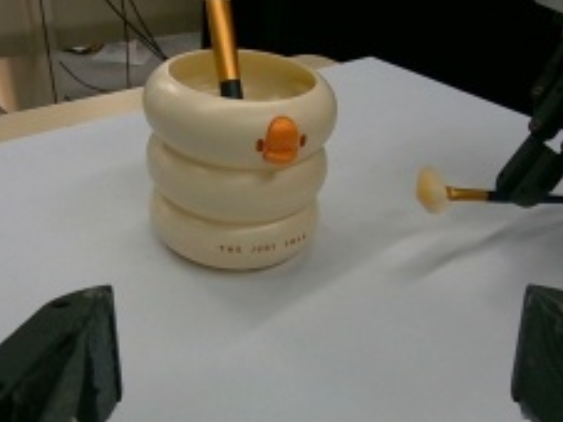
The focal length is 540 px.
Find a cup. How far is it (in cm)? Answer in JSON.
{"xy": [236, 150], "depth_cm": 25.8}
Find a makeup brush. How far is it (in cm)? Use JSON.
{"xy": [221, 35], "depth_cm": 30.0}
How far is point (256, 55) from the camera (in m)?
0.317
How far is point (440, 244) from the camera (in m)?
0.359
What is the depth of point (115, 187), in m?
0.374
